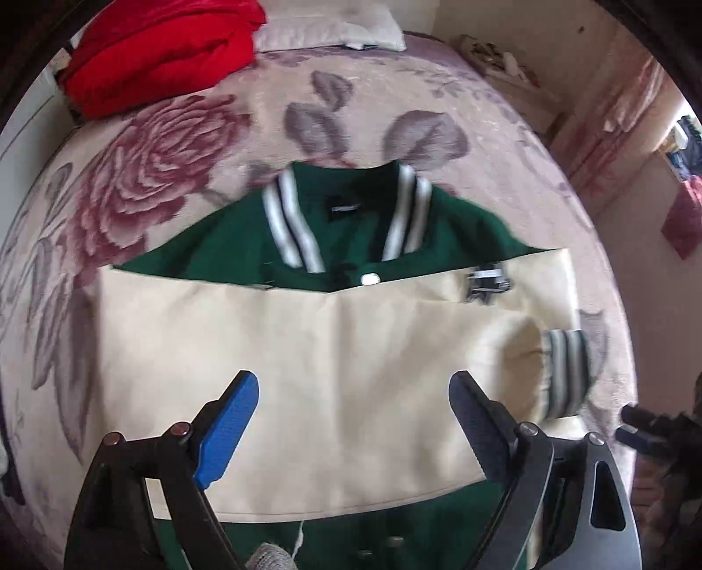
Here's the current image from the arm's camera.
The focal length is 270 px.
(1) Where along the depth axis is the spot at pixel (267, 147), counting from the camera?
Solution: 35.4 cm
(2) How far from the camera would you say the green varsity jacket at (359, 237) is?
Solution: 27.2 cm
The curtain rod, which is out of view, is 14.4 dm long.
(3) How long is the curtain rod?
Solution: 14.4 dm
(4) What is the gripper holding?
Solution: Nothing, its jaws are open
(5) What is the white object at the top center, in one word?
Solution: Pillow
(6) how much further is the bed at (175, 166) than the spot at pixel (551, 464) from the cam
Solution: 28.6 cm
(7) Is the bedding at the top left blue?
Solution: No, it is red.
